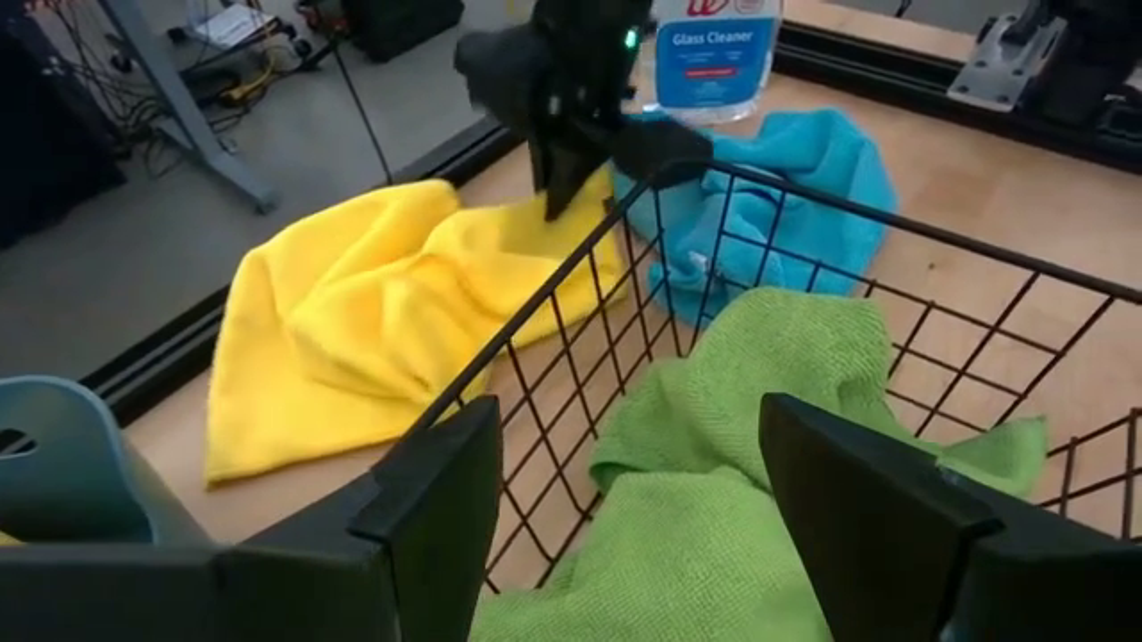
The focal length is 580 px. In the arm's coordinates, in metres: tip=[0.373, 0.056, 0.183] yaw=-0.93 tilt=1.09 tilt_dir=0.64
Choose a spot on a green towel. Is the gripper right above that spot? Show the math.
Green towel: pixel (684, 571)
Going straight down, the gripper lands at: (606, 617)
Error right in the picture: about 0.027 m
Error up in the picture: about 0.013 m
Picture right, in the arm's axes = (cos(yaw), sin(yaw)) = (cos(-0.93), sin(-0.93)) = (0.598, -0.802)
Picture up, in the arm's axes = (-sin(yaw), cos(yaw)) = (0.802, 0.598)
Move = error right * picture right + error up * picture up = 0.027 * (0.598, -0.802) + 0.013 * (0.802, 0.598) = (0.027, -0.014) m
New position = tip + move = (0.373, 0.056) + (0.027, -0.014) = (0.400, 0.042) m
Distance to move = sqrt(0.027^2 + (-0.014)^2) = 0.030 m
Lined up (within 0.02 m)? 0.030 >= 0.02, so no
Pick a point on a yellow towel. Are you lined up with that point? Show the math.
Yellow towel: pixel (375, 295)
Going straight down, the gripper lands at: (606, 617)
Error right in the picture: about -0.137 m
Error up in the picture: about 0.202 m
Picture right, in the arm's axes = (cos(yaw), sin(yaw)) = (cos(-0.93), sin(-0.93)) = (0.598, -0.802)
Picture up, in the arm's axes = (-sin(yaw), cos(yaw)) = (0.802, 0.598)
Move = error right * picture right + error up * picture up = -0.137 * (0.598, -0.802) + 0.202 * (0.802, 0.598) = (0.080, 0.231) m
New position = tip + move = (0.373, 0.056) + (0.080, 0.231) = (0.453, 0.287) m
Distance to move = sqrt(0.080^2 + 0.231^2) = 0.244 m
Lined up (within 0.02 m)? 0.244 >= 0.02, so no
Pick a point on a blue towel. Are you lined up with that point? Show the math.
Blue towel: pixel (810, 148)
Going straight down, the gripper lands at: (606, 617)
Error right in the picture: about 0.165 m
Error up in the picture: about 0.328 m
Picture right, in the arm's axes = (cos(yaw), sin(yaw)) = (cos(-0.93), sin(-0.93)) = (0.598, -0.802)
Picture up, in the arm's axes = (-sin(yaw), cos(yaw)) = (0.802, 0.598)
Move = error right * picture right + error up * picture up = 0.165 * (0.598, -0.802) + 0.328 * (0.802, 0.598) = (0.362, 0.064) m
New position = tip + move = (0.373, 0.056) + (0.362, 0.064) = (0.735, 0.120) m
Distance to move = sqrt(0.362^2 + 0.064^2) = 0.368 m
Lined up (within 0.02 m)? 0.368 >= 0.02, so no
